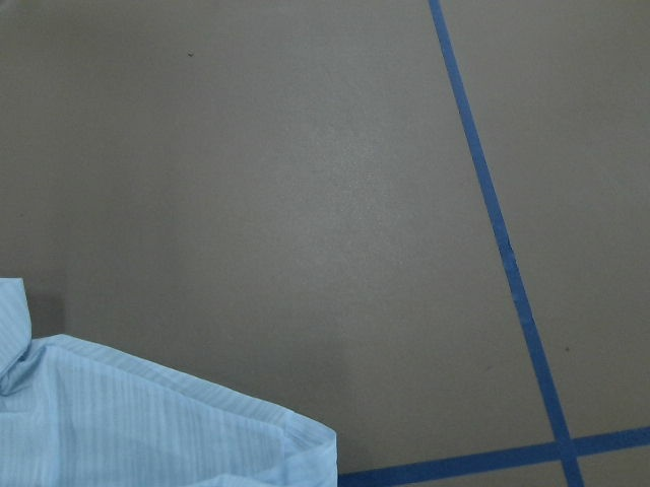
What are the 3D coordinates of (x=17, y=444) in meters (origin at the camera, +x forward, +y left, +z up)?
(0.253, 0.167, -0.110)

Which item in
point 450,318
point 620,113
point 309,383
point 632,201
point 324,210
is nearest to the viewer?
point 309,383

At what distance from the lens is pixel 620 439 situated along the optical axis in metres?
0.28

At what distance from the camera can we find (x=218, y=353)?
0.28m

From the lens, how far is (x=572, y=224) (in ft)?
1.11

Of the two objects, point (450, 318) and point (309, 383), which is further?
point (450, 318)

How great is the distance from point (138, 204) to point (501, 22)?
0.35m

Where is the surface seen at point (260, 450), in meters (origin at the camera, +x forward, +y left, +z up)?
(0.260, 0.036, -0.116)

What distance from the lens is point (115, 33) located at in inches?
14.96

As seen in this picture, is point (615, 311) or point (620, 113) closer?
point (615, 311)

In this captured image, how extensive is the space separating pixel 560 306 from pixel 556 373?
0.04m

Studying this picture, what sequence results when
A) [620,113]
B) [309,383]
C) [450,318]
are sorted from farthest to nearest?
1. [620,113]
2. [450,318]
3. [309,383]

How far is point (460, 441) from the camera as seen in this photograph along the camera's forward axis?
0.27 meters

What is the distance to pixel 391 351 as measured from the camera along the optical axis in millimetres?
291

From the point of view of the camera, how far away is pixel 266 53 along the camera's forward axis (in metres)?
0.38

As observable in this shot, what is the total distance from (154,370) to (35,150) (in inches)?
7.23

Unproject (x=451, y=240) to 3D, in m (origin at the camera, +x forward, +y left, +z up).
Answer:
(0.326, -0.087, 0.001)

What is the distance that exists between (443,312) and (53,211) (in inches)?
10.49

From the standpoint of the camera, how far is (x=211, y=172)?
1.097 ft

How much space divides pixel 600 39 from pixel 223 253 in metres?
0.39

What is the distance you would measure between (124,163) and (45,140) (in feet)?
0.20

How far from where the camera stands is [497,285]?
0.32 meters

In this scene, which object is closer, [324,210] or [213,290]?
[213,290]
